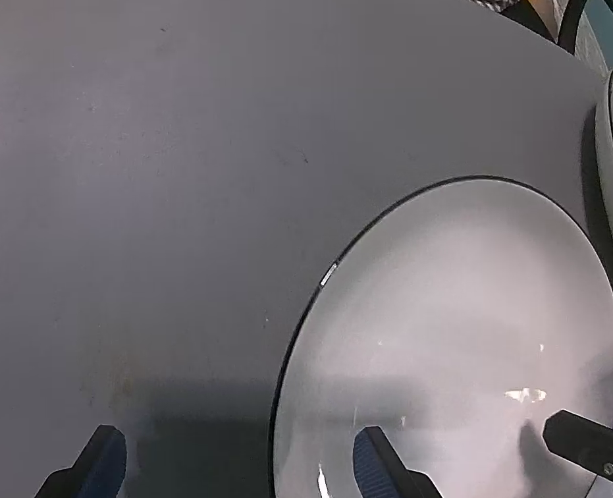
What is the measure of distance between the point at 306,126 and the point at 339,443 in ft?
0.35

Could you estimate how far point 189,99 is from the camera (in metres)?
0.13

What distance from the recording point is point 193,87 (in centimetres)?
13.0

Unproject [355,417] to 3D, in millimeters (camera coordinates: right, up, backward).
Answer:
(17, -55, -125)

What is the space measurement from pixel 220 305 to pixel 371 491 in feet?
0.23

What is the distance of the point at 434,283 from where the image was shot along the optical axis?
0.448ft

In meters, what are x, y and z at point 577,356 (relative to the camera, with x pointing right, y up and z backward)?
(0.128, -0.042, -0.152)

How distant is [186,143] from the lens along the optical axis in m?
0.13

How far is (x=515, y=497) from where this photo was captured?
14.0 cm

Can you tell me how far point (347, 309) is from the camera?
127 mm

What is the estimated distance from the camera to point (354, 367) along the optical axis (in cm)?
12.7

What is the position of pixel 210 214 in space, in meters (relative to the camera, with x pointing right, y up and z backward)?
(-0.030, 0.011, -0.126)

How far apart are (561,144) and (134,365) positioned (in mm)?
214

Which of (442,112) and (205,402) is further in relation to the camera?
(442,112)

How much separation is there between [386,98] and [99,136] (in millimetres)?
104

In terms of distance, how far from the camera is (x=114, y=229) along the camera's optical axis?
119 millimetres

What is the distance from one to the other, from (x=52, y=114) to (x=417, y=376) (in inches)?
6.25

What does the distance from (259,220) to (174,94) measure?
54mm

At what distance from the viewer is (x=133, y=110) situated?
0.12 meters

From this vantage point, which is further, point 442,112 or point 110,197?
point 442,112
